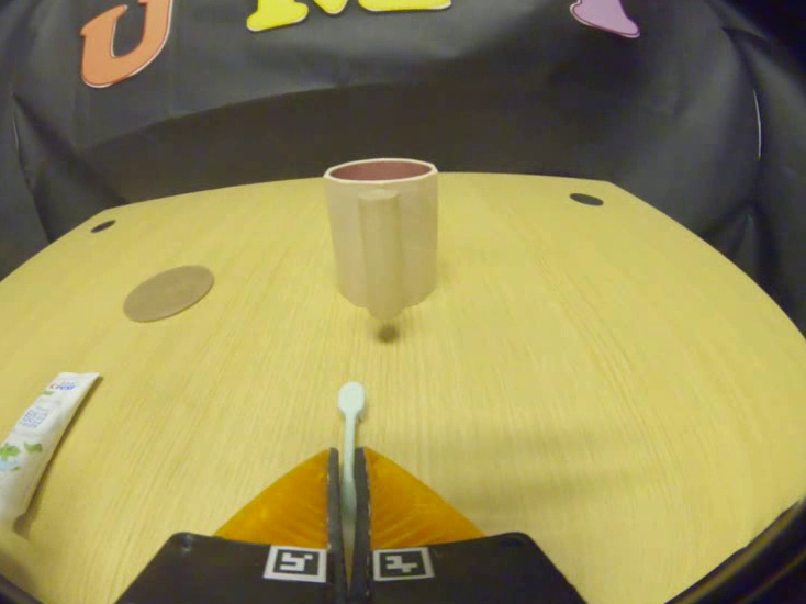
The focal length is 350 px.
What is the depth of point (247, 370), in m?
0.215
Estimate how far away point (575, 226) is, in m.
0.363
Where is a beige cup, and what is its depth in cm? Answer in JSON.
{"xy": [380, 190], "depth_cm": 18.8}
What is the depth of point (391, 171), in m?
0.246
